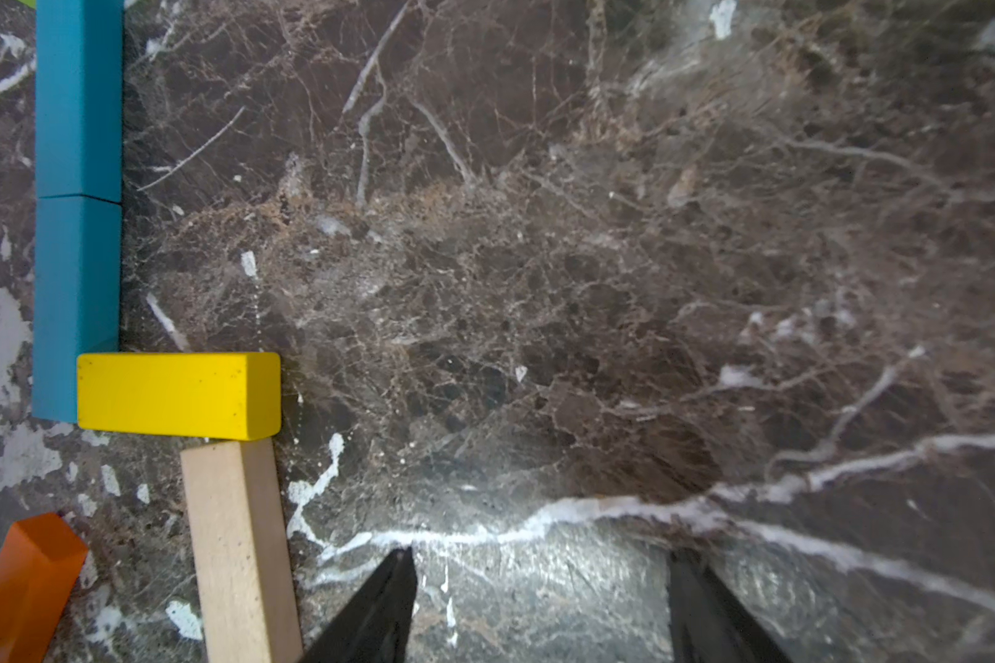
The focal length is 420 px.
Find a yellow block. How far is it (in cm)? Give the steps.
Location: (211, 396)
Opposite edges: (179, 354), (179, 435)
Size in pixels = 435 - 354 = 81 px
Actual size: about 2.9 cm
Depth = focal length * actual size / size in pixels = 420 * 2.9 / 81 = 15.0 cm
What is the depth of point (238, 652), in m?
0.15
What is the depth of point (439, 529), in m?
0.15
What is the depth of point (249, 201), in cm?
16.9
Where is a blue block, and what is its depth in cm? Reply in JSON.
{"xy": [79, 223], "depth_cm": 17.3}
